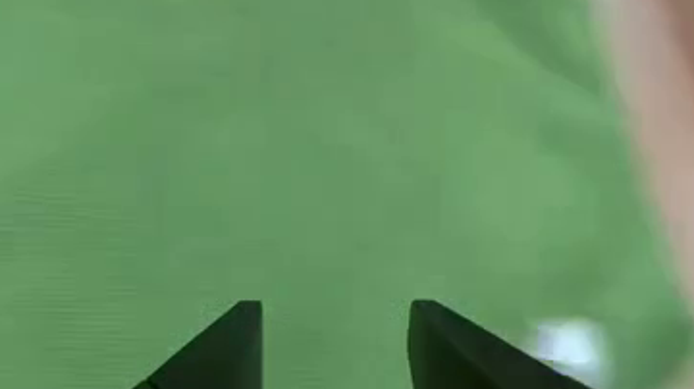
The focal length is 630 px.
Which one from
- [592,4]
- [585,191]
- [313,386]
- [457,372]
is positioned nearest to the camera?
[457,372]

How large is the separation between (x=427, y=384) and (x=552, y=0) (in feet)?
0.617

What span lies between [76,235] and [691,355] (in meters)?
0.195

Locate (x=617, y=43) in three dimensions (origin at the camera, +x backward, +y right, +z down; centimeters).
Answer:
(-24.6, 10.0, -5.6)

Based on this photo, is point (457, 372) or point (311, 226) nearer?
point (457, 372)

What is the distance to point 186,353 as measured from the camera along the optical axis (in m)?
0.080

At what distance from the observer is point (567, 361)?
196mm

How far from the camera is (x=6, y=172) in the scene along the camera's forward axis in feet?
0.530

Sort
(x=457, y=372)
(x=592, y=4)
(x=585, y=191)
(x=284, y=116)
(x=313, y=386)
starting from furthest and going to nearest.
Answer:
(x=592, y=4), (x=585, y=191), (x=284, y=116), (x=313, y=386), (x=457, y=372)

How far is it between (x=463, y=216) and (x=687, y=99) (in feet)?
0.361

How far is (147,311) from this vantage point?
0.530 feet

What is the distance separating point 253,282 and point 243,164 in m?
0.035

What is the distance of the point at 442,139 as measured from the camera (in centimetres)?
20.8

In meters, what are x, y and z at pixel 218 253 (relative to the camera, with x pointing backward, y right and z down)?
(-0.173, -0.036, 0.017)

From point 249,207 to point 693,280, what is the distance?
6.03 inches

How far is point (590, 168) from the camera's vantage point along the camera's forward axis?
8.79 inches

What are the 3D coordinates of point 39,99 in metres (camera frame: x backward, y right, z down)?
(-0.171, -0.088, -0.027)

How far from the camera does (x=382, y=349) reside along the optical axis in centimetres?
17.9

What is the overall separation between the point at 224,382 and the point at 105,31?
145 mm

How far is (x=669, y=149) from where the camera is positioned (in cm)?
23.7

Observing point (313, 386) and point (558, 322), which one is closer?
point (313, 386)

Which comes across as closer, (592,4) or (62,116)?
(62,116)

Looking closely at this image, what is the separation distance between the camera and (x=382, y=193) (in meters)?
0.194
